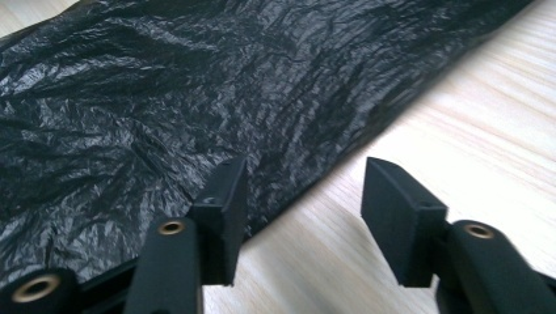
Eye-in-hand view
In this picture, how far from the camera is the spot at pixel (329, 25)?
The depth is 6.7 in.
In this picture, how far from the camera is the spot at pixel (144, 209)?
The depth is 4.9 in.
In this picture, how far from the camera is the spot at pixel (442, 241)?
The depth is 2.6 in.
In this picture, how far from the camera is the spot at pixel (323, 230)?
The depth is 4.5 in.
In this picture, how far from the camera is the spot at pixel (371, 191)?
The depth is 3.5 in.
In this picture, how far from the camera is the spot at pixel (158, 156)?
The depth is 5.4 in.
